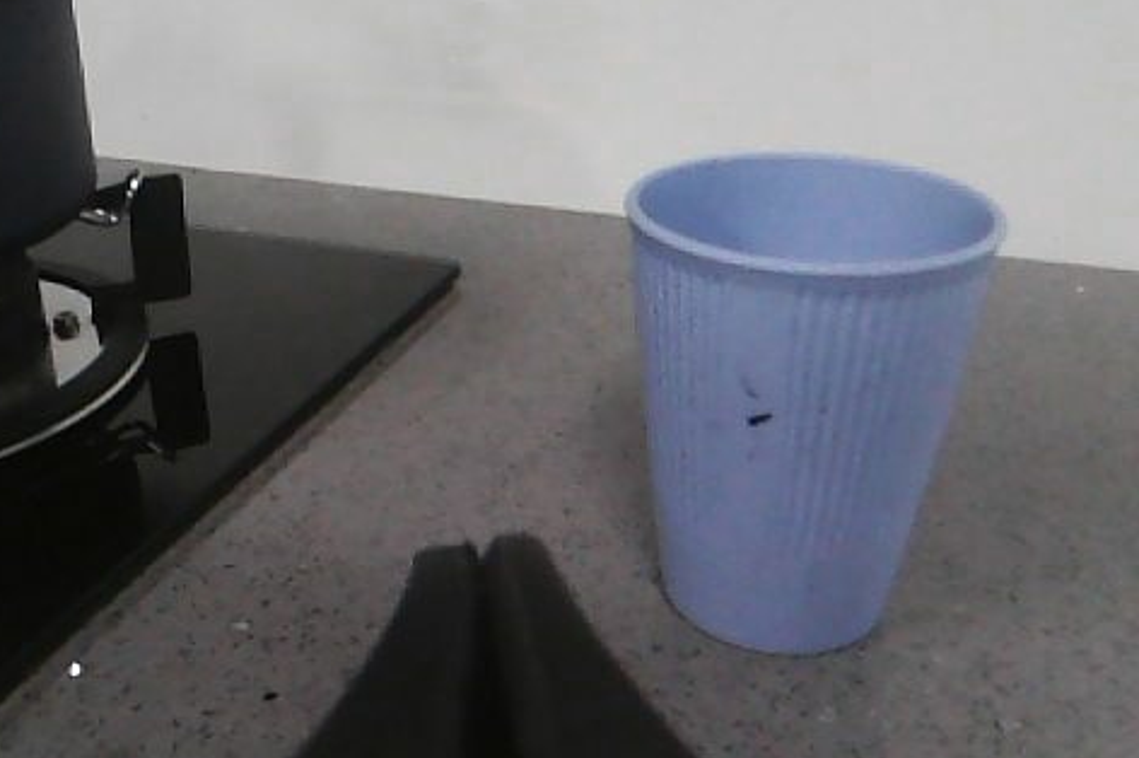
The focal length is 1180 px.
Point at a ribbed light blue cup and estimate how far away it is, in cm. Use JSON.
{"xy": [809, 286], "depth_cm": 23.0}
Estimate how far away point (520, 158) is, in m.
0.599
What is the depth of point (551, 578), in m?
0.099
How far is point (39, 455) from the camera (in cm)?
37.1
